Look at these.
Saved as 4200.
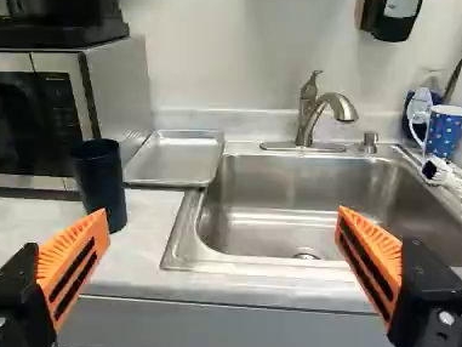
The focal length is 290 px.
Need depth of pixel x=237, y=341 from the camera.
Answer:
0.515 metres, roughly.
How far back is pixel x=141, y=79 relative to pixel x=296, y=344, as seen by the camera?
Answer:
Pixel x=141, y=79 is 0.292 metres farther back.
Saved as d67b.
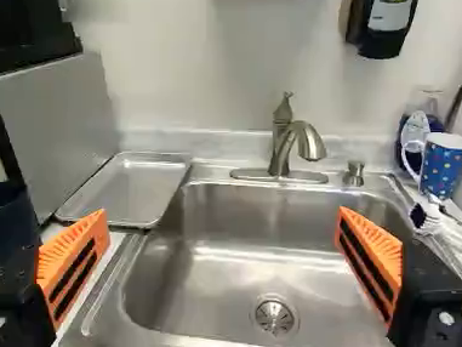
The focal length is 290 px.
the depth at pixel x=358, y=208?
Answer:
It's roughly 0.749 metres from the lens.
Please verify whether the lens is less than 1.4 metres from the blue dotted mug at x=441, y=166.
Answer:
yes
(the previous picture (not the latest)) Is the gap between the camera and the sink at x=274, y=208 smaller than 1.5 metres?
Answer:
yes
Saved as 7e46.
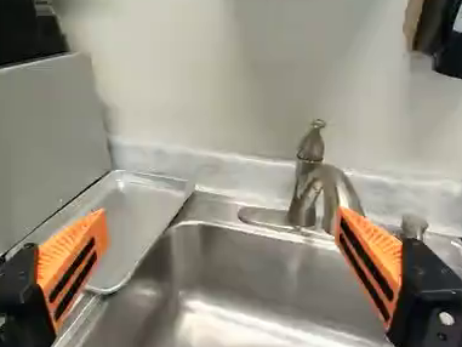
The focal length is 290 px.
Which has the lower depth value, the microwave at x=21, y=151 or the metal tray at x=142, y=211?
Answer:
The nearer one is the microwave.
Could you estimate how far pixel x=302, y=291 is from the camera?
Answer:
It's roughly 0.602 metres from the lens.
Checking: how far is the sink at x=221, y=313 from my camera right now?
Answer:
I'd say 0.652 metres.
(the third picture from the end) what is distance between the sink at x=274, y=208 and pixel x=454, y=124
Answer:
About 0.535 metres apart.
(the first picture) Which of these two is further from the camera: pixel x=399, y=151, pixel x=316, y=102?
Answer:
I think pixel x=399, y=151.
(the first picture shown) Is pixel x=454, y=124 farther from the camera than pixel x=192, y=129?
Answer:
no
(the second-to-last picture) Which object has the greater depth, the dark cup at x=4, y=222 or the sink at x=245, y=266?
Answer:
Farther: the sink
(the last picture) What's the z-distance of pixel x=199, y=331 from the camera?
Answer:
Maybe 0.627 metres.
